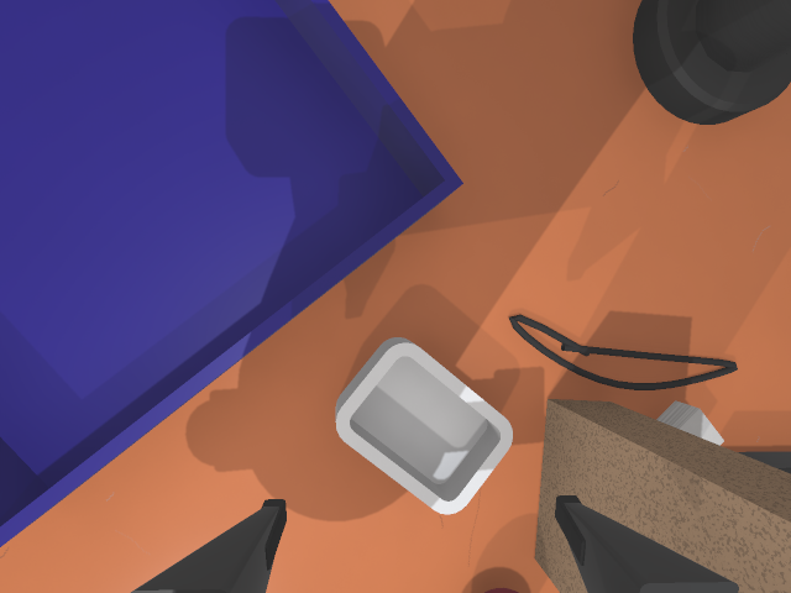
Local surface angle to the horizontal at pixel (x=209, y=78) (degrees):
0°
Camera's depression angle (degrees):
81°
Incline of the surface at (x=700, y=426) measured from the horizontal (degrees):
0°
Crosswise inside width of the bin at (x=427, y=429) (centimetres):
4.2 cm
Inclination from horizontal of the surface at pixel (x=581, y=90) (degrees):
0°
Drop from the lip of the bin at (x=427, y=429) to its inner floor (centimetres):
1.7 cm
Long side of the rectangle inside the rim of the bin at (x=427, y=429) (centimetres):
6.3 cm
